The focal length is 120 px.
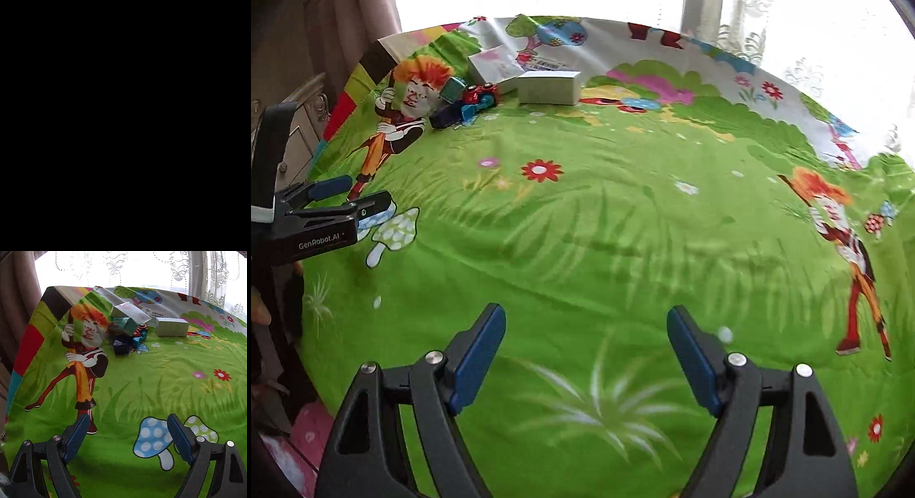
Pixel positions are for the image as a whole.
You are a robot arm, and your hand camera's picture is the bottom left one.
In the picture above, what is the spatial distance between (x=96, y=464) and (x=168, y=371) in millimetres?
168

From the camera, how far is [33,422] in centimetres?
9.2

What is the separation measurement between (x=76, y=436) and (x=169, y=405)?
0.374ft

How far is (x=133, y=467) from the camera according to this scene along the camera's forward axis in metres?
0.084

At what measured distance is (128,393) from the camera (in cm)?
16.0

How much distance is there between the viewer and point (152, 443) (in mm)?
105

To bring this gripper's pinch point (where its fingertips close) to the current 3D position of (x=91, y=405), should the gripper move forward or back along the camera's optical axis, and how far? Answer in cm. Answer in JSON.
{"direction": "forward", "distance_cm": 2.3}

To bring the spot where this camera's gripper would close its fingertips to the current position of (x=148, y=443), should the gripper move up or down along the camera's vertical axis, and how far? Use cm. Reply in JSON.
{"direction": "down", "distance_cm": 2.9}

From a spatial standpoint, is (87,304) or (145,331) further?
(145,331)

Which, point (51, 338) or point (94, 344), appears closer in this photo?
point (51, 338)

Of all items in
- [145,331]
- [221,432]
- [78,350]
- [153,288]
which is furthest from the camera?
[153,288]

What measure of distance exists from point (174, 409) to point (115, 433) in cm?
7.7

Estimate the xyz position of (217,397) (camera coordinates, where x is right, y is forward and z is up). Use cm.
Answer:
(14.1, 13.2, -3.2)

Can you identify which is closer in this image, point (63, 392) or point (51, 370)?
point (63, 392)

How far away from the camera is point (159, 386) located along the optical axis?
0.162 metres

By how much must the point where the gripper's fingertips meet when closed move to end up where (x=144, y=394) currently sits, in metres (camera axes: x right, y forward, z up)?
(0.023, 0.027, 0.017)

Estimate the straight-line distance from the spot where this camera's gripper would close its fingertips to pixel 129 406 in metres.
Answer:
0.017

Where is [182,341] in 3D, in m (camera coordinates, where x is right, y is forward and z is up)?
(0.144, 0.255, 0.083)

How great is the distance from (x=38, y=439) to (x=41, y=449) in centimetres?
4.6

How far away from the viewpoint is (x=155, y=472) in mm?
78

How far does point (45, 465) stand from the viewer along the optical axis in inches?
2.86

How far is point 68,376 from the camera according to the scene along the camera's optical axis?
0.502ft

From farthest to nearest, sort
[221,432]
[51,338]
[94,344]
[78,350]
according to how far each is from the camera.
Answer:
[94,344] > [78,350] > [51,338] > [221,432]

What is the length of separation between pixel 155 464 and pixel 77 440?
76mm

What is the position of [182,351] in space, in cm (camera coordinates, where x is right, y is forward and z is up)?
(12.2, 22.0, 4.9)

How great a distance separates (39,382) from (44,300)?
0.440 feet

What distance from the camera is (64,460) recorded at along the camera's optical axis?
0.053 m
